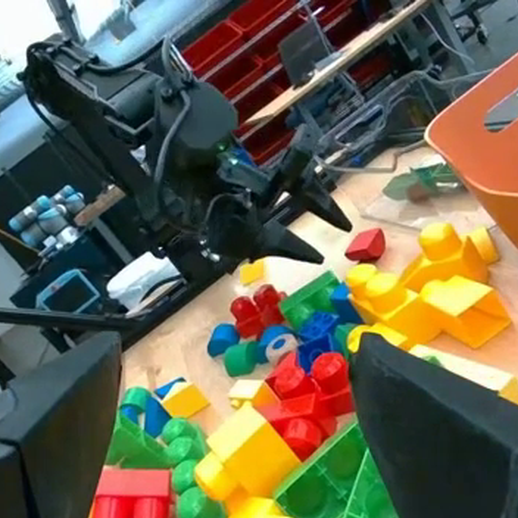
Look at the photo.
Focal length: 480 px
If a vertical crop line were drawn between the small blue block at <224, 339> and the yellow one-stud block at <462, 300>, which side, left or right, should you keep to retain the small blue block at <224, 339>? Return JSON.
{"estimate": "left"}

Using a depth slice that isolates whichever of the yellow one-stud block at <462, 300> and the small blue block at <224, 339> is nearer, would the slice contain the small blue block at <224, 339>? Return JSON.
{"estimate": "no"}

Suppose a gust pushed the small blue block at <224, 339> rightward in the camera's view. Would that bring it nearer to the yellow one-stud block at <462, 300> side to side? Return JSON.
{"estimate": "yes"}

